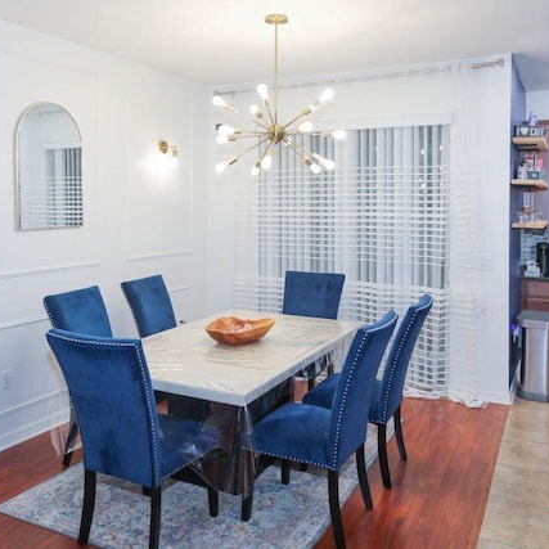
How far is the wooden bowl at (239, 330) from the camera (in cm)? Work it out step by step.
Endpoints: (205, 326), (270, 329)
Physical size ~ 34.5 cm
Size in the image = sqrt((270 - 205)**2 + (329 - 326)**2) = 65 px
Focal length ~ 640 px
Distance from the camera = focal length * physical size / size in the image = 640 * 34.5 / 65 = 339.7 cm
